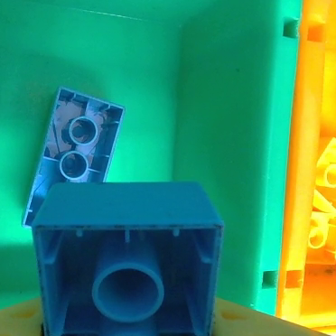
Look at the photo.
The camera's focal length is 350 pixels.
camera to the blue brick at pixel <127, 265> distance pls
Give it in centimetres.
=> 6.2
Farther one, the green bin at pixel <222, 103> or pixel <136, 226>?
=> green bin at pixel <222, 103>
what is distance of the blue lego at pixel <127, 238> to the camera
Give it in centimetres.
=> 6.3
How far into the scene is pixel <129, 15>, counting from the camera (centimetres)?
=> 17.9
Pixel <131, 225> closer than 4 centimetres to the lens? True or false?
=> false
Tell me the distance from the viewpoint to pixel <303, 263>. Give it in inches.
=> 5.5
